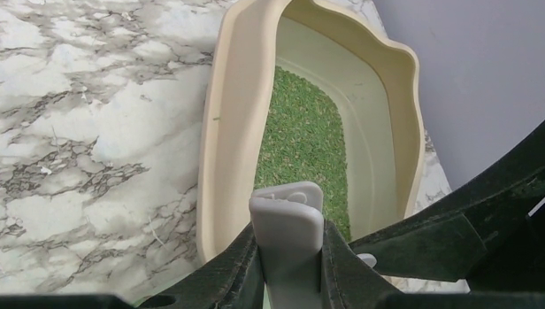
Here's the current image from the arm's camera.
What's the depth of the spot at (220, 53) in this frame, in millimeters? It's roughly 420 mm from the lens.
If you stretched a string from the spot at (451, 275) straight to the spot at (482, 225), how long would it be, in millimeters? It's about 36 mm.
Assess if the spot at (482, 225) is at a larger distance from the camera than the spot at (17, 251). nope
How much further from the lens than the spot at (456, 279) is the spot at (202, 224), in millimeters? By about 165 mm.
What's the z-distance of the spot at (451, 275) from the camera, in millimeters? 183 mm, roughly.
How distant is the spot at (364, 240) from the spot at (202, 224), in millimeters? Roughly 210 mm.
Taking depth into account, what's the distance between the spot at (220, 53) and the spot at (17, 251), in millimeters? About 262 mm apart.
